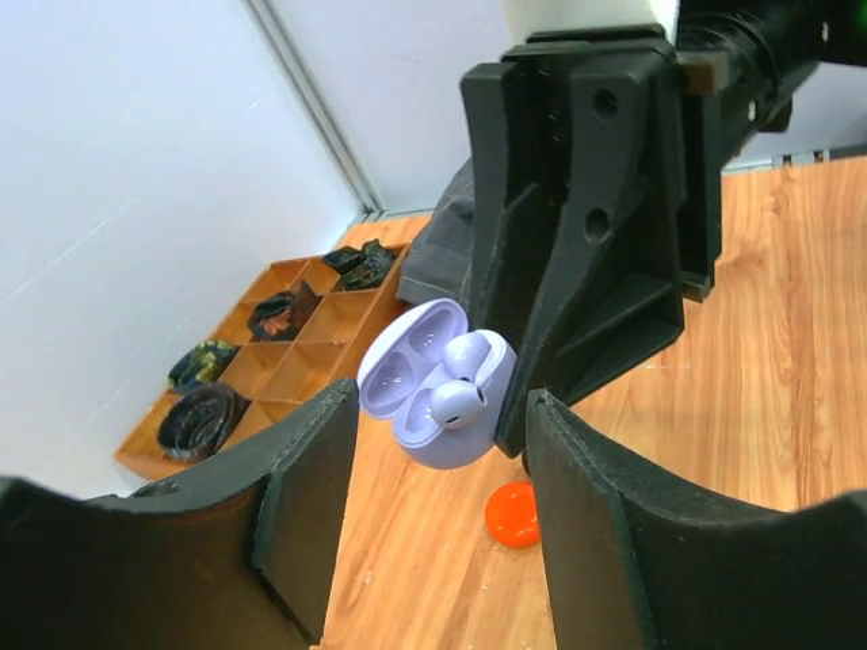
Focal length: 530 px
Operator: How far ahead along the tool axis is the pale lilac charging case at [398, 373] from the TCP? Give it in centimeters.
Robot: 1.9cm
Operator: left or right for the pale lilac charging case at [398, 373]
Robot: left
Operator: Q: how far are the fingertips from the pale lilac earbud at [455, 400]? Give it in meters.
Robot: 0.013m
